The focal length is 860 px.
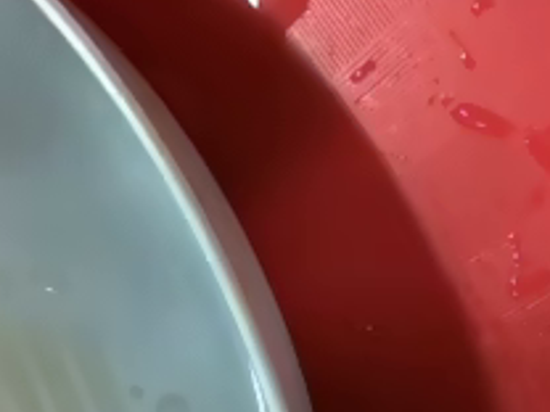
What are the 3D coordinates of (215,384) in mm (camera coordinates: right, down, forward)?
(-7, 22, 107)

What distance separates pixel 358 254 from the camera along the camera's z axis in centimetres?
9.8

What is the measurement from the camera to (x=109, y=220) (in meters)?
0.11

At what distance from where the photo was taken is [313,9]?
0.10 meters

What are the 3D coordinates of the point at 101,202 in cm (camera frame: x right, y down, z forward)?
(-2.2, 0.0, 11.1)

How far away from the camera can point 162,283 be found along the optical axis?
10.8cm

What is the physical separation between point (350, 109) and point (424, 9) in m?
0.01

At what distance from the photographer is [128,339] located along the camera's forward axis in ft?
0.37

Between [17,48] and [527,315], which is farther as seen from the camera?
[17,48]

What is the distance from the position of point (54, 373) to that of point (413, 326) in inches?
2.09

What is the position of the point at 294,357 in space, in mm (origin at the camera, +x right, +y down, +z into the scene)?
(3, 19, 104)

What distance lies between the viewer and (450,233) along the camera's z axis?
93 millimetres

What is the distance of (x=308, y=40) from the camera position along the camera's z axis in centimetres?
9.8

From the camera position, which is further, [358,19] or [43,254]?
[43,254]

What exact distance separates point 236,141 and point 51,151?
0.086ft

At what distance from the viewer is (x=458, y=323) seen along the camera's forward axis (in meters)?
0.09

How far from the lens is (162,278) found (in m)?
0.11

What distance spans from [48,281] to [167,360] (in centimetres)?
2.1

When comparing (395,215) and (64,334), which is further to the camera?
(64,334)
